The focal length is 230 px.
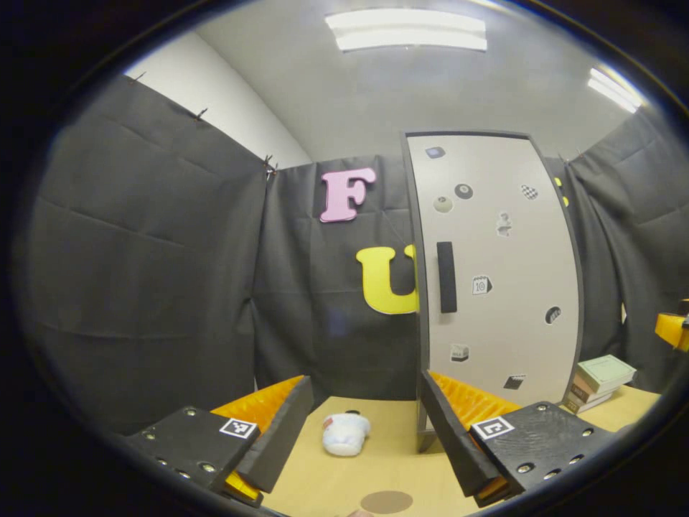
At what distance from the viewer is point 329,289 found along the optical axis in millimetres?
1121

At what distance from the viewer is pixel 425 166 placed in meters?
0.51

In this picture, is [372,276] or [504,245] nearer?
[504,245]

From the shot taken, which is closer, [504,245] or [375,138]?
[504,245]

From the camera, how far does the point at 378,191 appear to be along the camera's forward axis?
1.22m

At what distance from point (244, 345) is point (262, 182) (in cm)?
116.2

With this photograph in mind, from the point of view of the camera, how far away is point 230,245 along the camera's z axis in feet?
3.63

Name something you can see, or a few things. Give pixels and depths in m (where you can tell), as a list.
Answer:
- black handle (446,276): 0.421 m
- cabinet (494,280): 0.390 m
- brown round coaster (386,501)
- wooden table (382,459)

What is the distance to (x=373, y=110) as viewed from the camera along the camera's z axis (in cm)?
211.1

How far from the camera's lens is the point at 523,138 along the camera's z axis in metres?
0.38

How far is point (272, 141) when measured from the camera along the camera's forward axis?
215.7cm

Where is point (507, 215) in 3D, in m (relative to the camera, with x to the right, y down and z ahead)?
(0.342, -0.106, 0.391)

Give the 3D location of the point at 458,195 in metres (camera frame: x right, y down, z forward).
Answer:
(0.256, -0.164, 0.456)

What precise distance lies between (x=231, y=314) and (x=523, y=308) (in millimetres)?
1175

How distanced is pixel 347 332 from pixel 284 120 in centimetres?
278.5

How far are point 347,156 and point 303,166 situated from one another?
1.97m

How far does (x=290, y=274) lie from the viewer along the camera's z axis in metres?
1.20

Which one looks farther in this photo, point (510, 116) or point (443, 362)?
point (510, 116)
